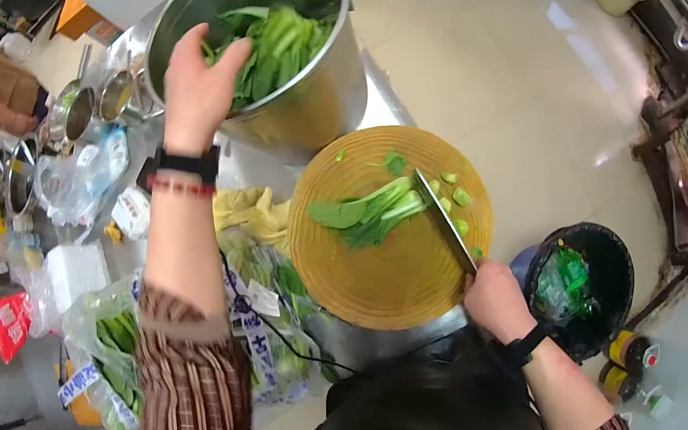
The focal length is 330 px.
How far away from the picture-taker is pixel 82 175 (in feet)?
1.919

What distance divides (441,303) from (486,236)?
135 millimetres

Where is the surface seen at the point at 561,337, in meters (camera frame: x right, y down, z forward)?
(0.705, 0.397, 0.854)

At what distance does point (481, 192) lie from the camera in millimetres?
522

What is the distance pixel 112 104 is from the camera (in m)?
0.741

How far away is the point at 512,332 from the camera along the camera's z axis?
0.355 meters

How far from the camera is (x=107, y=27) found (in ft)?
4.238

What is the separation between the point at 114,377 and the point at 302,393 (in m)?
0.359

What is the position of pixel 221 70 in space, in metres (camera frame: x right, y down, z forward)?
(-0.114, -0.136, 0.277)

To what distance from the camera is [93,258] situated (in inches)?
26.23

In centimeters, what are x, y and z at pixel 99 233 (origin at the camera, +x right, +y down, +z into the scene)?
(-68.7, 6.0, 75.2)

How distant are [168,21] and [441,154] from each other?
50.9 centimetres

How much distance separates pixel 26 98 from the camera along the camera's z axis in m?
0.934

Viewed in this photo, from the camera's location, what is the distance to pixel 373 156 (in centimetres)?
55.8

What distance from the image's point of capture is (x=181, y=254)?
11.01 inches

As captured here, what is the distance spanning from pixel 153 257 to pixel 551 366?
44.1 centimetres

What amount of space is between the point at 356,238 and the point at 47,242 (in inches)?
44.61

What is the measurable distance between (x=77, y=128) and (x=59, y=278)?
52.1 cm
